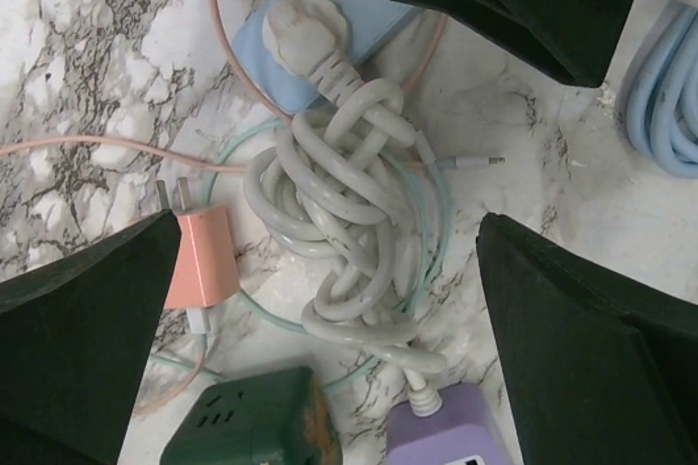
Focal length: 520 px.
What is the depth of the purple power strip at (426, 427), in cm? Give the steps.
Real size: about 4.8 cm
Edges: (388, 427), (494, 427)
Size in pixels = 494 - 388 = 106 px
Depth = focal length * real size / size in pixels = 520 * 4.8 / 106 = 23.5 cm
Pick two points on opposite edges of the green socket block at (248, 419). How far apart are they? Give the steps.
Real size: about 6.6 cm
Edges: (184, 419), (330, 419)
Size in pixels = 330 - 184 = 146 px
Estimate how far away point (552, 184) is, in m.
0.232
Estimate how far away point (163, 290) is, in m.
0.139
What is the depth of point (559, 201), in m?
0.232
